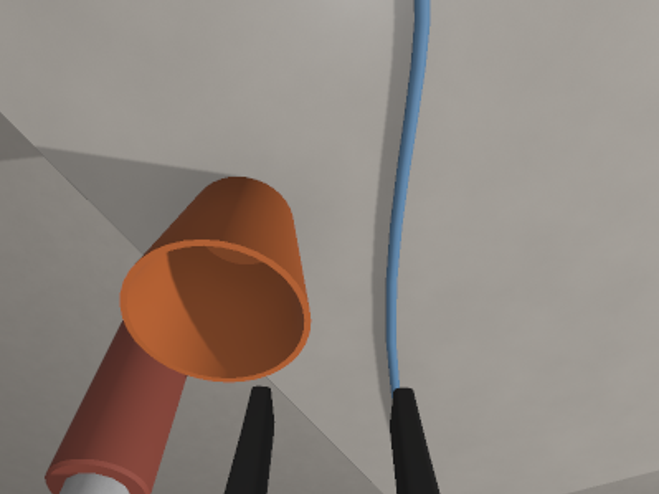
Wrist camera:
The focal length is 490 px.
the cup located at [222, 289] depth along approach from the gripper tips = 0.154 m
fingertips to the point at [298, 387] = 0.279 m
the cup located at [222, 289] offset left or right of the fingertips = Left: 0.061 m
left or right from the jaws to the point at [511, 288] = Right
